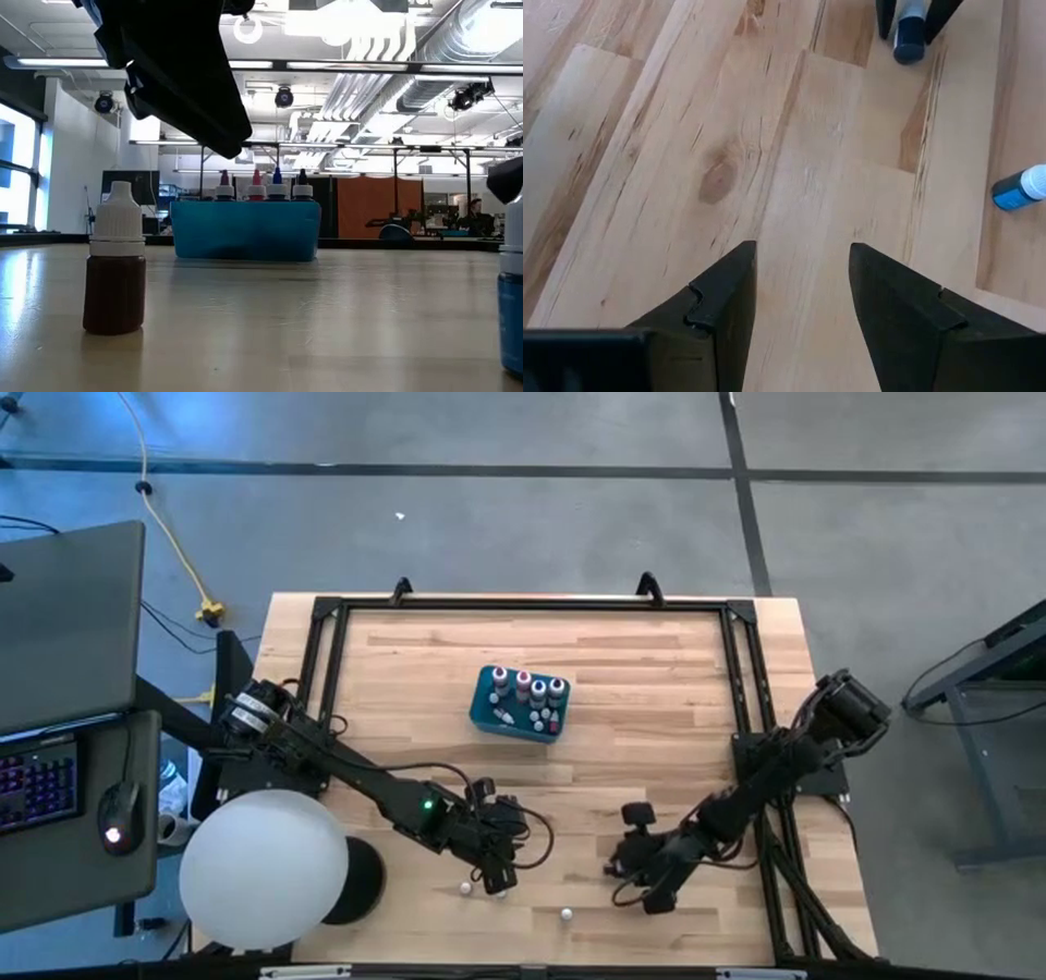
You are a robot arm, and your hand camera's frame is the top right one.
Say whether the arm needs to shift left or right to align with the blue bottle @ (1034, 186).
Right.
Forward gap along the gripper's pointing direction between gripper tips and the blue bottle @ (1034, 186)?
80 mm.
